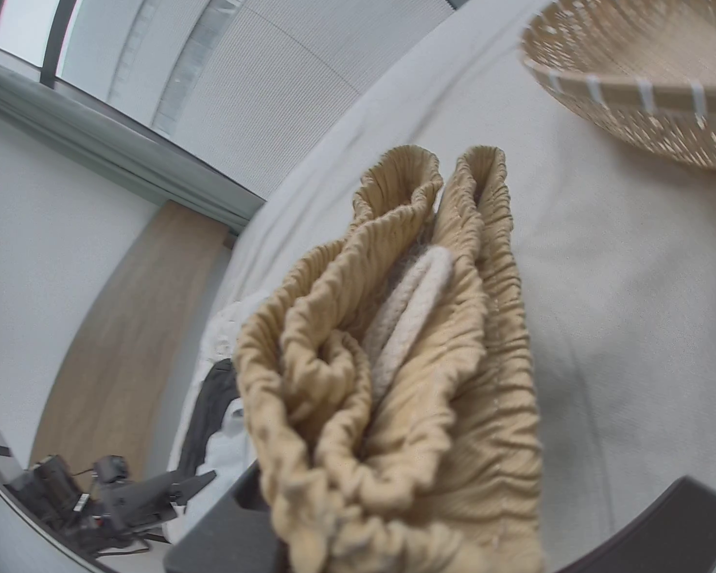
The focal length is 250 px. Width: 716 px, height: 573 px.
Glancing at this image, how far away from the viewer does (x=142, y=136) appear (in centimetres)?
83.7

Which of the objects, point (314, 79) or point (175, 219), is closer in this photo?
point (314, 79)

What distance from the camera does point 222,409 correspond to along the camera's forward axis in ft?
1.331

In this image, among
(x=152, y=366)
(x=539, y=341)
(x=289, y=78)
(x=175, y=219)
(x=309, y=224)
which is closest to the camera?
(x=539, y=341)

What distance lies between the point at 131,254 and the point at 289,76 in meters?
1.055

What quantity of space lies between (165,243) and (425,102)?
4.002 feet

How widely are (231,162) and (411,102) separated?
1062mm

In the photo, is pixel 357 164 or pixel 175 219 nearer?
pixel 357 164

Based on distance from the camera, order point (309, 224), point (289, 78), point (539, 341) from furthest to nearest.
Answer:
point (289, 78), point (309, 224), point (539, 341)

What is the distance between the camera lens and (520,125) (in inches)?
8.43

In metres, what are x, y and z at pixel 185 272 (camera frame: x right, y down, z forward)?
(-0.801, -0.063, 1.014)

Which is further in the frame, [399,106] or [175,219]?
[175,219]

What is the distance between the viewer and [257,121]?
39.00 inches

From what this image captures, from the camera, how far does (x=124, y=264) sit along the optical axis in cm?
81.8

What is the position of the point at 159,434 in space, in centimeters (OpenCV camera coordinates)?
(-68.3, 52.2, 64.0)

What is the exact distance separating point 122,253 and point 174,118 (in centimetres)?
71.6

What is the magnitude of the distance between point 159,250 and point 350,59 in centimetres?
120.6

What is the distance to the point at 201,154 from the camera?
42.08 inches

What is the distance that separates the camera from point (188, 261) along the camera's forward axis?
1051 mm

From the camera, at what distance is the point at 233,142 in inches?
41.31

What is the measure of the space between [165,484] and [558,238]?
46.7cm

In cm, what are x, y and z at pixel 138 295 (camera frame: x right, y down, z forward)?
(-90.0, 3.8, 81.4)

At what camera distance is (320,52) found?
0.798m
